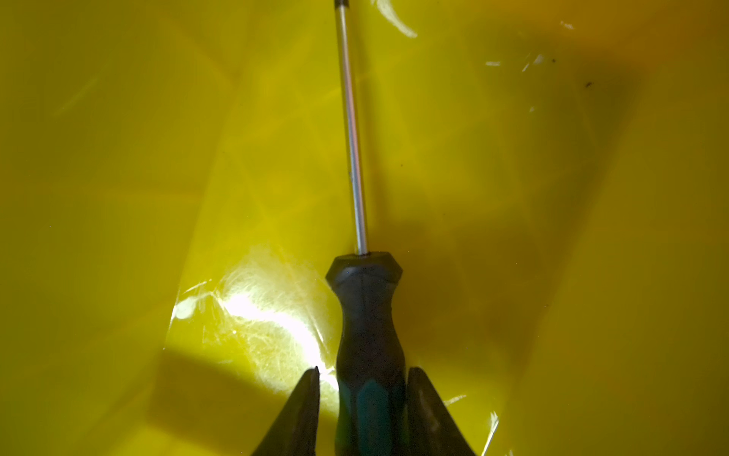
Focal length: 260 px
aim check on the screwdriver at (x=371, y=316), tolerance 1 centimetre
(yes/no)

No

